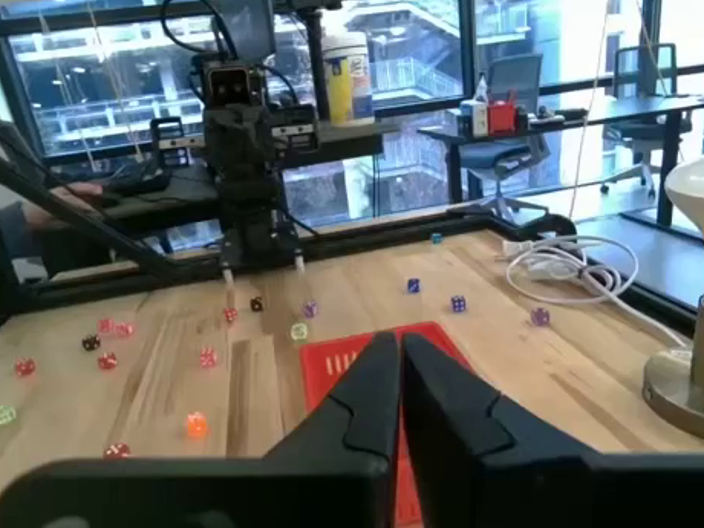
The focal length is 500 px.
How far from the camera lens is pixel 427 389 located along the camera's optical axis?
0.078 meters

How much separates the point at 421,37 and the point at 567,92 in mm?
1141

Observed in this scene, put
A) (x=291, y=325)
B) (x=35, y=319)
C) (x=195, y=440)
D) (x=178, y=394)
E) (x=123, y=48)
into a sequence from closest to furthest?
(x=195, y=440)
(x=178, y=394)
(x=291, y=325)
(x=35, y=319)
(x=123, y=48)

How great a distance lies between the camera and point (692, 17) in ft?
11.902

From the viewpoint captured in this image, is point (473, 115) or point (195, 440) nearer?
point (195, 440)

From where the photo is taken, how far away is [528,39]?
3424 mm

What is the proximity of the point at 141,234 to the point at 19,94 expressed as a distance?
2.583m

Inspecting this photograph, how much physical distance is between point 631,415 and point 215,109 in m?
0.506

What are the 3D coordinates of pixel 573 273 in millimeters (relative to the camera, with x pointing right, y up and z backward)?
(244, -10, -543)

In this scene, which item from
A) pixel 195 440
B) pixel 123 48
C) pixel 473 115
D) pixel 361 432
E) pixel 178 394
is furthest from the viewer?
pixel 123 48

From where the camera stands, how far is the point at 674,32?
362.9 centimetres

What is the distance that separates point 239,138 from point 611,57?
153.07 inches

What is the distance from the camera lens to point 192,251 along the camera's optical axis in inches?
33.99

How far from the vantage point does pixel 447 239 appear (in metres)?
0.769

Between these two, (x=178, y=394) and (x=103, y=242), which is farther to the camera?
(x=103, y=242)

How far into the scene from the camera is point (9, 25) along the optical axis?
9.273 feet

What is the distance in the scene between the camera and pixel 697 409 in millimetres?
327

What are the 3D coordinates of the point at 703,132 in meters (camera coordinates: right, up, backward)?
(2.829, 1.060, -3.915)

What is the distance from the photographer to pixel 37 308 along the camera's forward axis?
0.700m

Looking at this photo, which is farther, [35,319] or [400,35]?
[400,35]

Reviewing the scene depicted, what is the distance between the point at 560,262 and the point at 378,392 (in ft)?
1.777

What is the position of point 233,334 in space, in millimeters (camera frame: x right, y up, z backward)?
(-134, -79, -560)

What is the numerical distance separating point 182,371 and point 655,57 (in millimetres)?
4300
